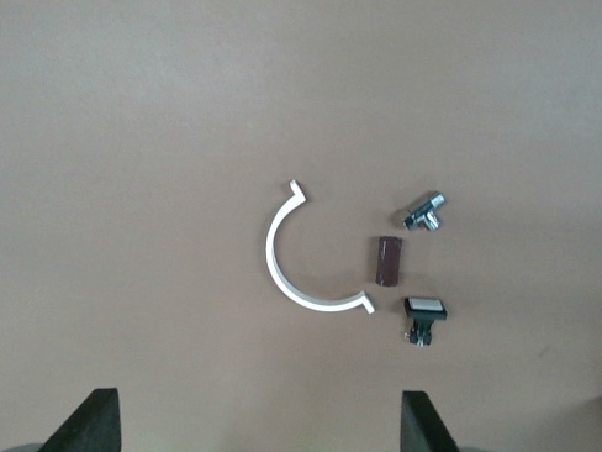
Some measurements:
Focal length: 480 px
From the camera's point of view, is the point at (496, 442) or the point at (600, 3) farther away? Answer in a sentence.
The more distant is the point at (496, 442).
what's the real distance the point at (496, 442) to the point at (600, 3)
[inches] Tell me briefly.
Somewhere around 23.0 inches.
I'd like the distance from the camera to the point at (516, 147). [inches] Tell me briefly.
23.6 inches, roughly.
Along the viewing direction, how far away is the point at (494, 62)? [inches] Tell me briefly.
Around 22.8 inches.
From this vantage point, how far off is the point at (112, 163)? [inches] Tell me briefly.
Roughly 24.5 inches from the viewpoint.
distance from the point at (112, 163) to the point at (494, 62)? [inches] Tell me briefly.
Roughly 19.4 inches in a straight line.
